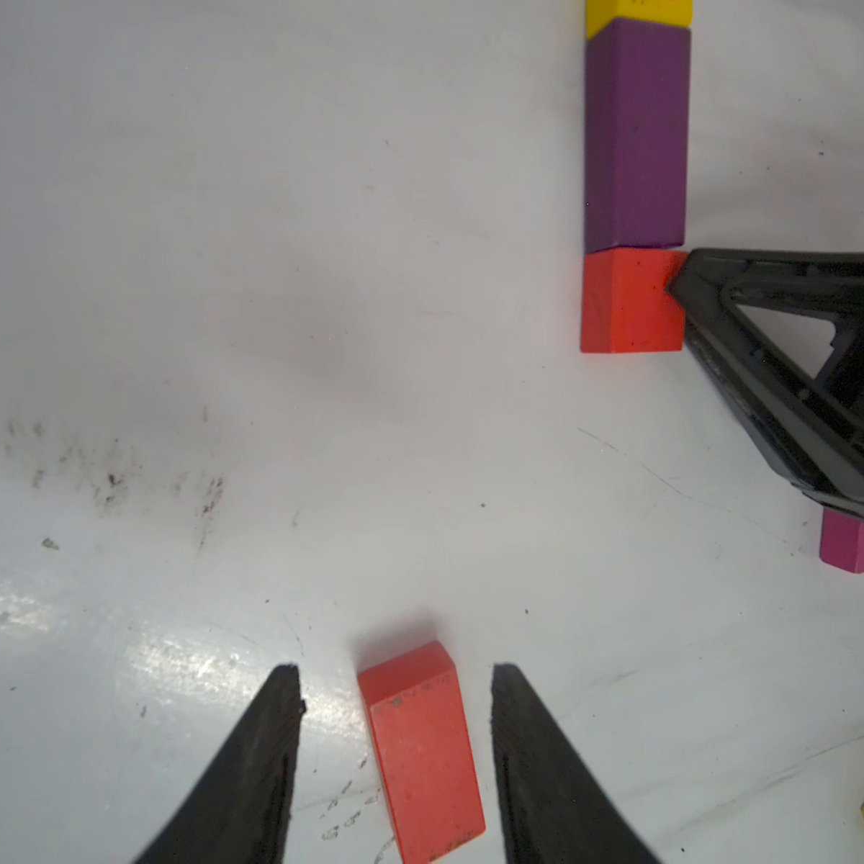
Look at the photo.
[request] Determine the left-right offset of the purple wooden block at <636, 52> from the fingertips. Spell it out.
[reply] Seven centimetres to the right.
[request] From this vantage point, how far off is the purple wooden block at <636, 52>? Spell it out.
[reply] Fourteen centimetres.
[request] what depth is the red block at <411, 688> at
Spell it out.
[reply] Fifteen centimetres.
